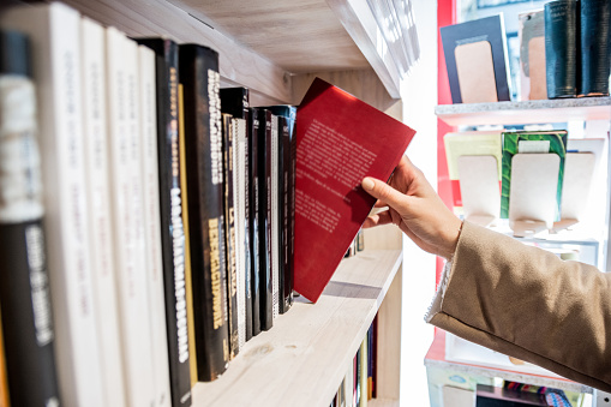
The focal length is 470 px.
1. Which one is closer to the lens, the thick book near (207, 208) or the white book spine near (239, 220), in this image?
thick book
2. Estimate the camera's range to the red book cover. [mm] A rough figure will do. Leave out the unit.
483
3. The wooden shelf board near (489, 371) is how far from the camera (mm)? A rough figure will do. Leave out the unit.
947
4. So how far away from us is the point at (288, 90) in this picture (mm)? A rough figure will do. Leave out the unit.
715
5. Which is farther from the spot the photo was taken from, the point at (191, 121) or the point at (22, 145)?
point at (191, 121)
